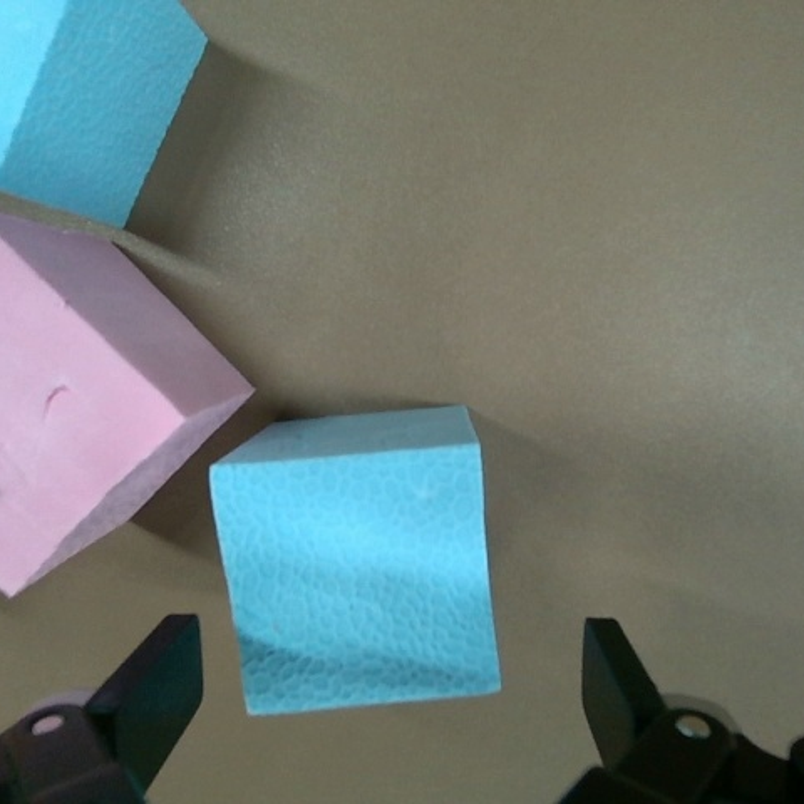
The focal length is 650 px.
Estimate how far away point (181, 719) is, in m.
0.141
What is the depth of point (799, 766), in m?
0.094
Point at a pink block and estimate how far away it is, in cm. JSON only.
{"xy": [56, 389], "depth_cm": 13.9}
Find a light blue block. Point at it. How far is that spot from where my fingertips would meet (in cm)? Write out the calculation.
Where the fingertips would meet: at (391, 654), depth: about 16.4 cm
Light blue block: at (350, 515), depth: about 14.1 cm
Forward = object depth - fingertip depth = 14.1 - 16.4 = -2.3 cm
Right of the fingertips: about -0.7 cm
Down from the fingertips: about -3.9 cm
Distance = sqrt(forward^2 + right^2 + down^2) = sqrt((-2.3)^2 + (-0.7)^2 + (-3.9)^2) = 4.6 cm
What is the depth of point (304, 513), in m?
0.141
